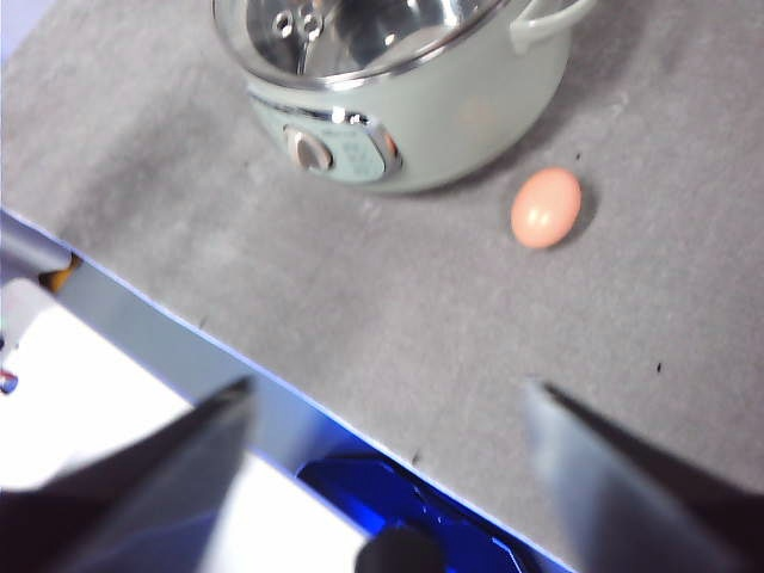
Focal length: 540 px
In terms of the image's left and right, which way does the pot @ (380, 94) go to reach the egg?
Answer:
right
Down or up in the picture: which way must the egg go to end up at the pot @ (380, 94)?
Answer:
up
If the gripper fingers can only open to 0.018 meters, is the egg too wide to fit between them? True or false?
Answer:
True
